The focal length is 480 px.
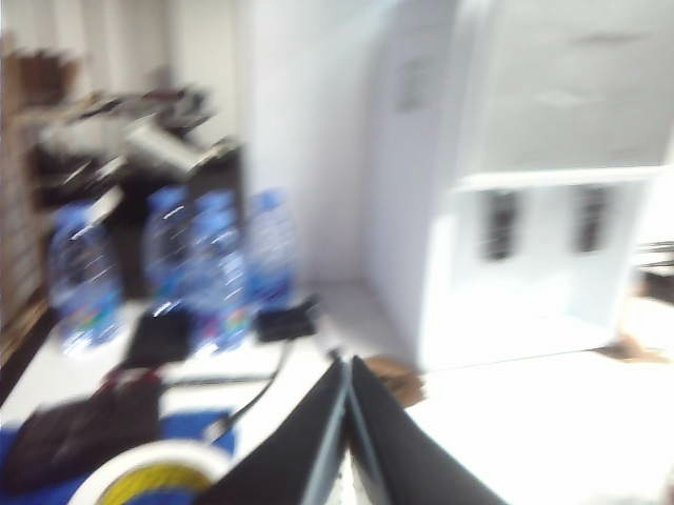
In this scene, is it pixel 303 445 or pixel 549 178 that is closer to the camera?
pixel 303 445

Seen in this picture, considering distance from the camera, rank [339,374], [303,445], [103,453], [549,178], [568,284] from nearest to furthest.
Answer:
[303,445]
[339,374]
[103,453]
[549,178]
[568,284]

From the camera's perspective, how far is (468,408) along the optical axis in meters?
0.490

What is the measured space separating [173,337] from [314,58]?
398 mm

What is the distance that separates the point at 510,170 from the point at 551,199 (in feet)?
0.275

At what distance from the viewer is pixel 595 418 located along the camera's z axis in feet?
1.567

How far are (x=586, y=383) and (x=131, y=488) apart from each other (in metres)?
0.458

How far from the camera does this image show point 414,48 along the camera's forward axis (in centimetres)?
52.3

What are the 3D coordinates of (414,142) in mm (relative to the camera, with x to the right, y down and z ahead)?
(75, -123, 526)

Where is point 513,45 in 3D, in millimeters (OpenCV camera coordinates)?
(138, -171, 395)

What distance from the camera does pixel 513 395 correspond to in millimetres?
509

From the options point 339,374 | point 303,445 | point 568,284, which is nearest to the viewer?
point 303,445

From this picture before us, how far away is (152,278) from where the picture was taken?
0.657 metres

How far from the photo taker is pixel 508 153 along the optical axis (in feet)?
1.430

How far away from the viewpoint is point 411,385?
1.709 feet

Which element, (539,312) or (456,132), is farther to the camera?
(539,312)

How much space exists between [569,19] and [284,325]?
1.446 ft

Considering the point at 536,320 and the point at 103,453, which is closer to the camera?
the point at 103,453

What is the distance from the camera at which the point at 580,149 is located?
17.59 inches

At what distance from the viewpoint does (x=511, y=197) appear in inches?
18.83

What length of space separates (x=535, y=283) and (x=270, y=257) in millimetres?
329

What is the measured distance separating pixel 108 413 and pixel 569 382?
0.466m

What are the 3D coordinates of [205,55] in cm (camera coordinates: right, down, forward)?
(-86.9, -123.6, 298.2)
